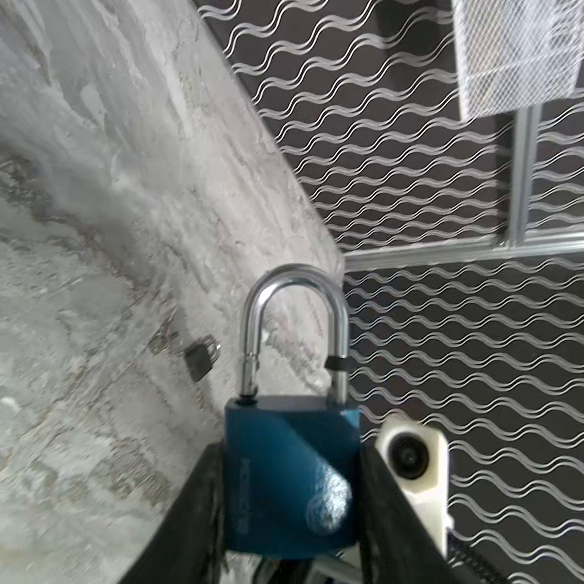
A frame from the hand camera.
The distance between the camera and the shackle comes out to 4in.
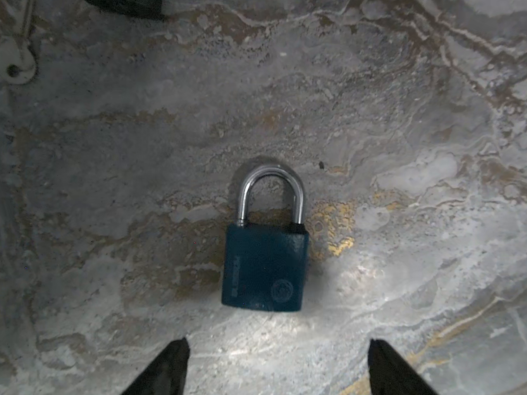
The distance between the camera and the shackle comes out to 5in.
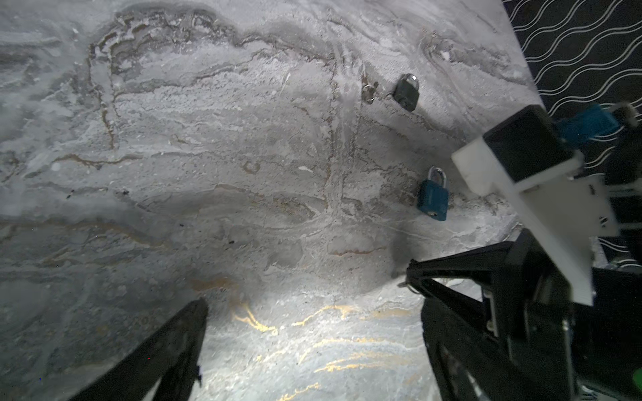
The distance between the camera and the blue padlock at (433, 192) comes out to 10in.
